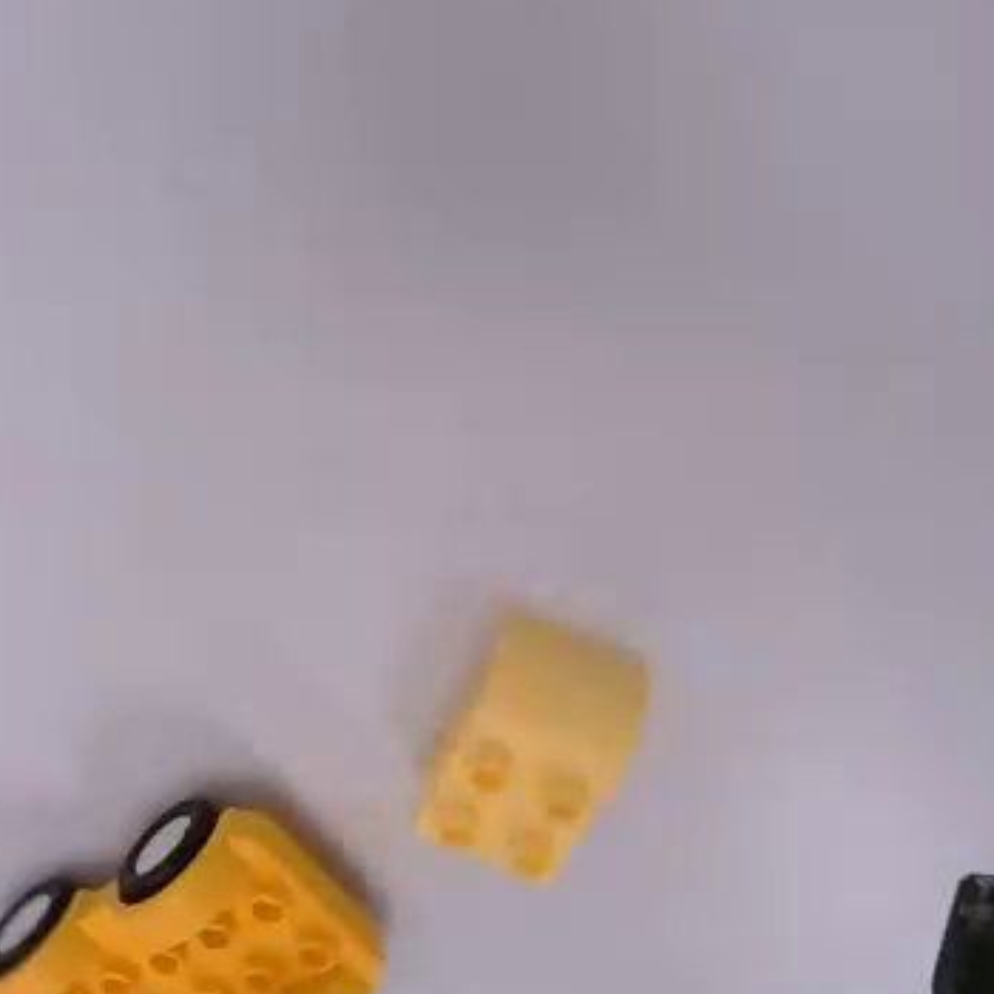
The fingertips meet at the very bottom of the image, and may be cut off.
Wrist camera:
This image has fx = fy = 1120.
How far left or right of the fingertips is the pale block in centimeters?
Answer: right 2.8
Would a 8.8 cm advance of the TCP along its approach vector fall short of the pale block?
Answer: Yes
